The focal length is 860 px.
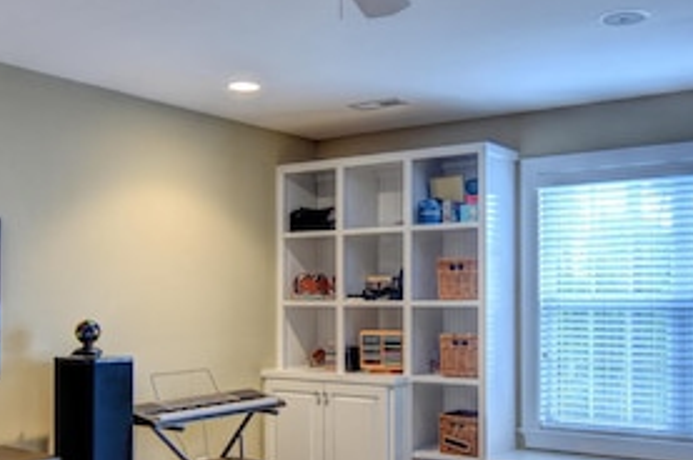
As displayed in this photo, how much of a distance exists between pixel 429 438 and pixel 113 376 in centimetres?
201

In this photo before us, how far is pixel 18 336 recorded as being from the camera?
4101mm

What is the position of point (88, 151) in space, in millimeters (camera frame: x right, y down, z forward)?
(-1292, -389, 4472)

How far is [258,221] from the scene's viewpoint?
5.46 meters

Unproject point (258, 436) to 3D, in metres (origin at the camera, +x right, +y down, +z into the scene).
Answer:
(-0.54, 1.29, 5.34)

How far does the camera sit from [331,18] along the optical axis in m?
3.38

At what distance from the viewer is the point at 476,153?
191 inches

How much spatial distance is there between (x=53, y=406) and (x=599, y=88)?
316 cm

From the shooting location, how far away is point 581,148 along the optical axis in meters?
4.85

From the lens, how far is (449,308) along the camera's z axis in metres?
5.15

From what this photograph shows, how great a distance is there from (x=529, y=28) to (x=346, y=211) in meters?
2.13

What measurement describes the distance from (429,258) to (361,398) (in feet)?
3.14

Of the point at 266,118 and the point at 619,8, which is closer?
the point at 619,8

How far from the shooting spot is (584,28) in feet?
11.3

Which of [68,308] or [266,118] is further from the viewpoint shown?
[266,118]

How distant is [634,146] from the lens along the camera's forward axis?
4.65 m

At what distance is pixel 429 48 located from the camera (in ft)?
12.3

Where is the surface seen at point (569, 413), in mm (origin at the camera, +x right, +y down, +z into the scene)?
(1275, 1053, 4794)

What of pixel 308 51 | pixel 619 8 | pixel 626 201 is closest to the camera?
pixel 619 8

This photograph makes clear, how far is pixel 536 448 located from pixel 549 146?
5.78 ft

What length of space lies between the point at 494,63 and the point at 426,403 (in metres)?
2.14

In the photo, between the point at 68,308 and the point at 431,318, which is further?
the point at 431,318

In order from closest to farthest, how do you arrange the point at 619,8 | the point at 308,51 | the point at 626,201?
1. the point at 619,8
2. the point at 308,51
3. the point at 626,201
